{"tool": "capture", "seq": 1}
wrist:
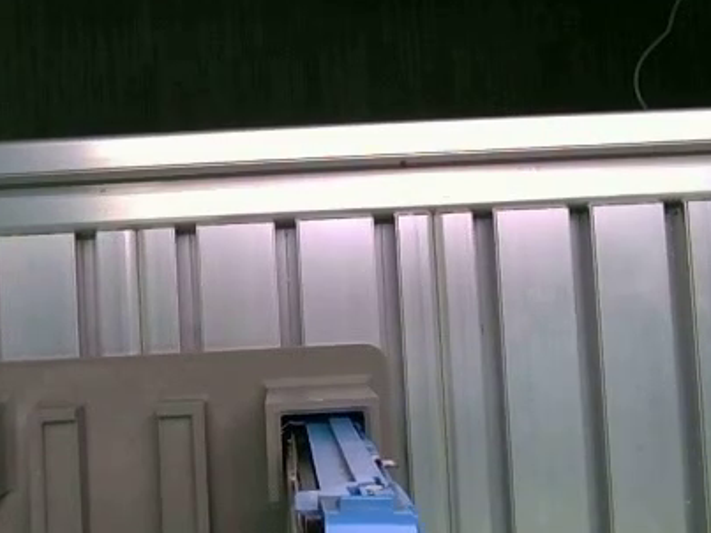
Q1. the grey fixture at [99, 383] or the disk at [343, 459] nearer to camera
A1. the disk

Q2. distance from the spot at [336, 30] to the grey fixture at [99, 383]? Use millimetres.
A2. about 908 mm

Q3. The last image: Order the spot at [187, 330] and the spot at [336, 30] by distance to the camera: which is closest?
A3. the spot at [187, 330]

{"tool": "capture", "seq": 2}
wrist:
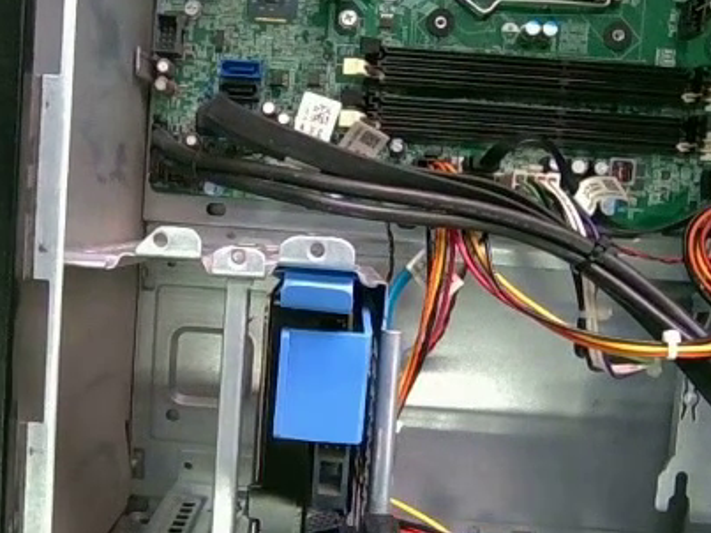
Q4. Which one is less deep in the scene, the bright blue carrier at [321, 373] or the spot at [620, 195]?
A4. the bright blue carrier at [321, 373]

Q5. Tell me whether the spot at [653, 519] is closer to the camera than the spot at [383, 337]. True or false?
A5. false

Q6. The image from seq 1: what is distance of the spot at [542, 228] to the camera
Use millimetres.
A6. about 287 mm

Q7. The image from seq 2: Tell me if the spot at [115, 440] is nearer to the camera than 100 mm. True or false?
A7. false

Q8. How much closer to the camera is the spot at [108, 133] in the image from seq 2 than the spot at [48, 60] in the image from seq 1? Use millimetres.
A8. 769 mm

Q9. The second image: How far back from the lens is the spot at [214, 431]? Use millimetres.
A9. about 318 mm

